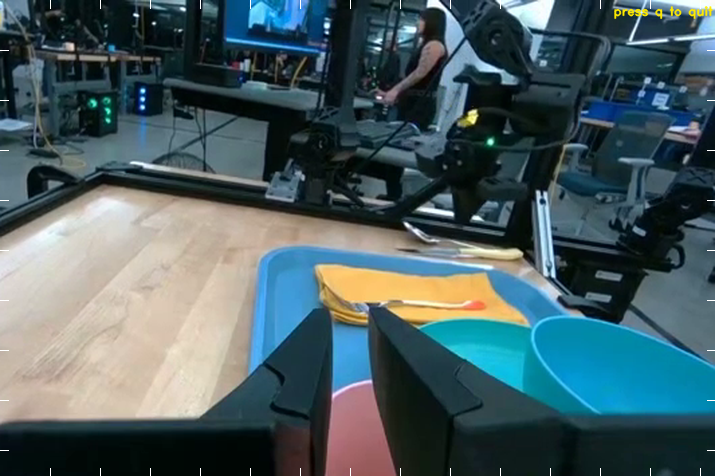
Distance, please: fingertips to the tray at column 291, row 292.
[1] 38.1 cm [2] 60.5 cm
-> 1
